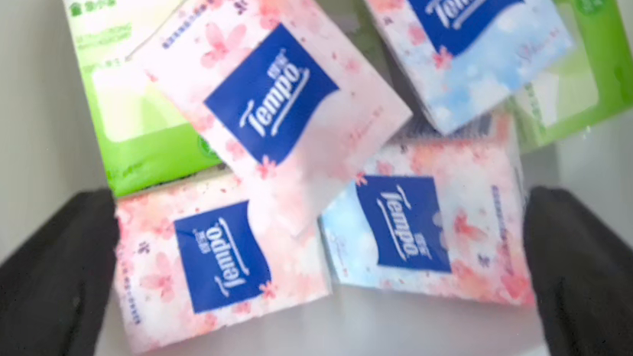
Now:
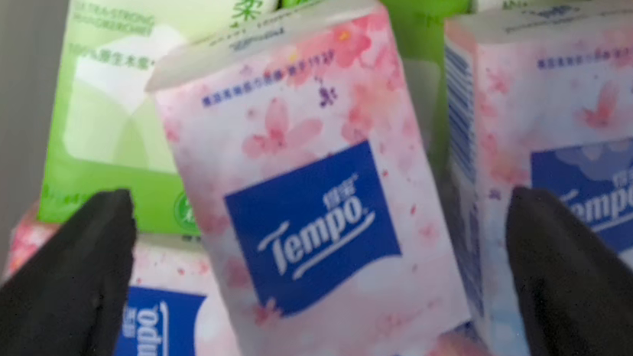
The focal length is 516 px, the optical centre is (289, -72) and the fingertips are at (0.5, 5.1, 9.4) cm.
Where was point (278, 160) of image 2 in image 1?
[227, 62]
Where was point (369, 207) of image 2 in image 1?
[302, 66]
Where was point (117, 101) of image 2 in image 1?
[129, 90]
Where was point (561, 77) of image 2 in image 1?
out of view
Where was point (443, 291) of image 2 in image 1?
[382, 101]
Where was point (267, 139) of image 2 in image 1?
[215, 52]
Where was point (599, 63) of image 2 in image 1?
out of view
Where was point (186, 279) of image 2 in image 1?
[230, 194]
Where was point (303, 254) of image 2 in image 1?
[271, 116]
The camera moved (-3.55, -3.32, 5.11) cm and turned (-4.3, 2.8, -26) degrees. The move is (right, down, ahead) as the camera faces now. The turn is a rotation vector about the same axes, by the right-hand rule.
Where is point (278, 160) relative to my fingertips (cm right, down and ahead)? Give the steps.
Match in image 1: (227, 62)
Lens distortion: small
Corrected for the turn = (227, 62) rotated by (4.3, -2.8, 26) degrees = (159, -22)
Disparity in y = -22 - 160 = -182 px
Pixels from centre = -22 - (-72) = 50 px
Depth = (focal length * move down - pixels from centre * move ahead) / disparity = (516 * (-3.32) - 50 * 5.11) / (-182) = (-1713.12 - 255.5) / (-182) = -1968.62 / (-182) = 10.8 cm
Right of the camera ~ -0.2 cm
Down from the camera ~ 4.5 cm
Offset = (right, down, depth) - fingertips = (-0.2, 4.5, 10.8) - (0.5, 5.1, 9.4) = (-0.7, -0.6, 1.4) cm
Between the fingers? maybe
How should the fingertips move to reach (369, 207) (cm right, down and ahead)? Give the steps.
Match in image 1: (302, 66)
Lens distortion: small
Corrected for the turn = (302, 66) rotated by (4.3, -2.8, 26) degrees = (225, 13)
Disparity in y = 13 - 207 = -194 px
Pixels from centre = 13 - (-72) = 85 px
Depth = (focal length * move down - pixels from centre * move ahead) / disparity = (516 * (-3.32) - 85 * 5.11) / (-194) = (-1713.12 - 434.35) / (-194) = -2147.47 / (-194) = 11.1 cm
Right of the camera ~ 1.7 cm
Down from the camera ~ 5.5 cm
Offset = (right, down, depth) - fingertips = (1.7, 5.5, 11.1) - (0.5, 5.1, 9.4) = (1.2, 0.4, 1.7) cm
Between the fingers? maybe
